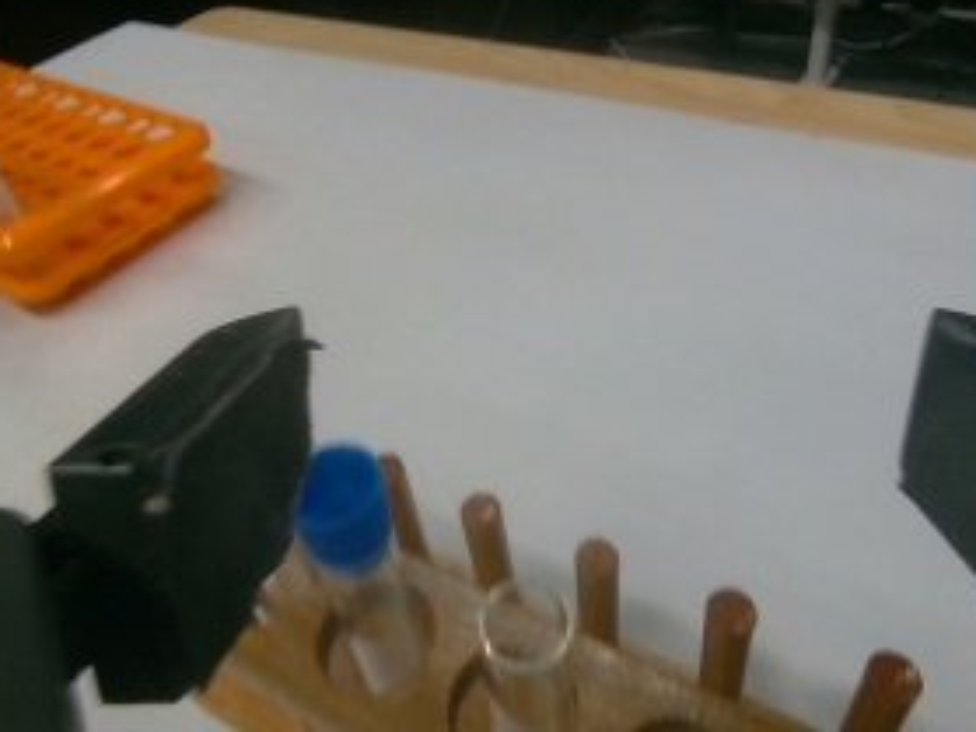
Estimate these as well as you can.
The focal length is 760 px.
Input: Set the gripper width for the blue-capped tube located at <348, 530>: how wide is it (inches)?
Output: Probably around 0.5 inches.
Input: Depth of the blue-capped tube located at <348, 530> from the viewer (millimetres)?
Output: Roughly 119 millimetres from the viewpoint.
